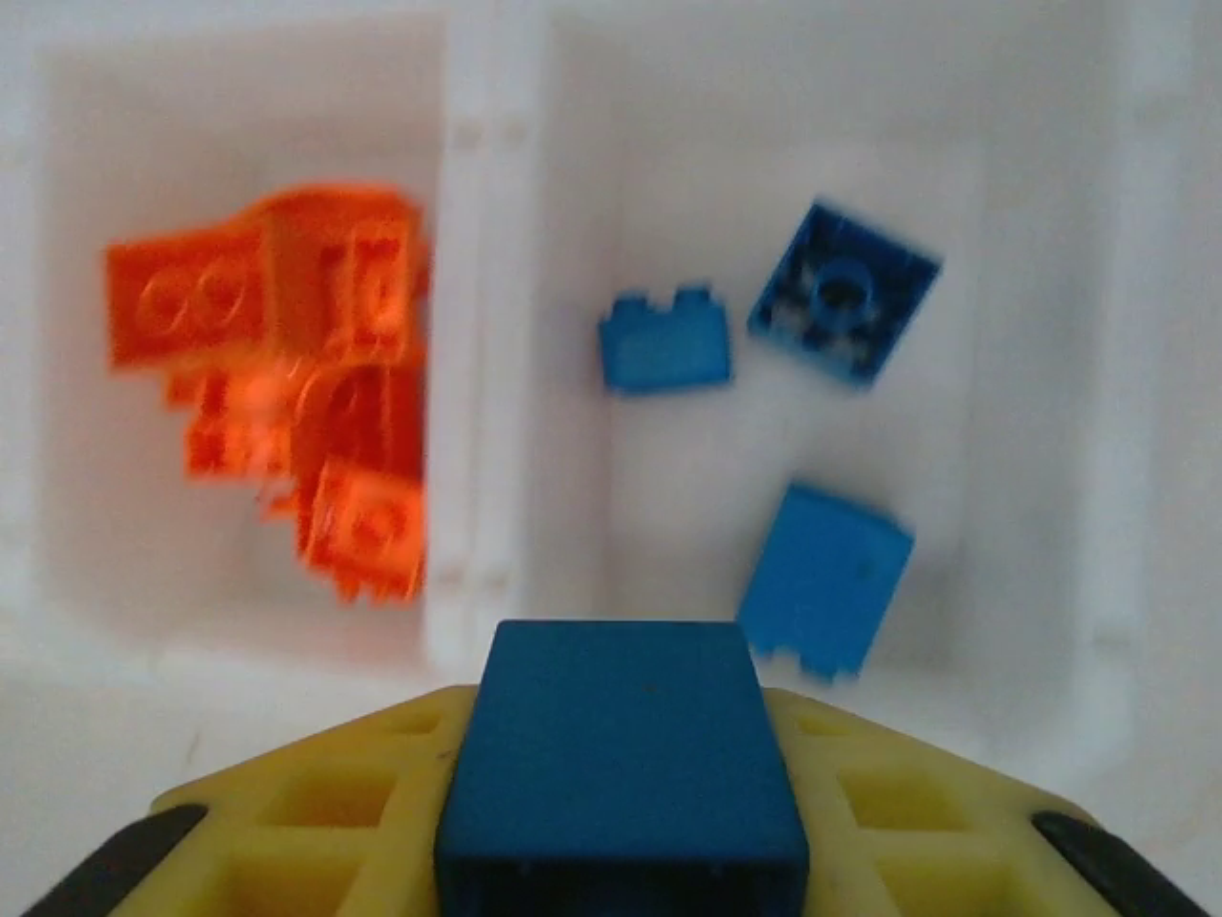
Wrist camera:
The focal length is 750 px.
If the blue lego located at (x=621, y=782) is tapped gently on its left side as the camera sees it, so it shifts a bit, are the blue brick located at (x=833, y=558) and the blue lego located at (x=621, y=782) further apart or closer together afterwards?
Closer together
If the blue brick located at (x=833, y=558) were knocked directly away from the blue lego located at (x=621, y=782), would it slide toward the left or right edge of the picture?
Right
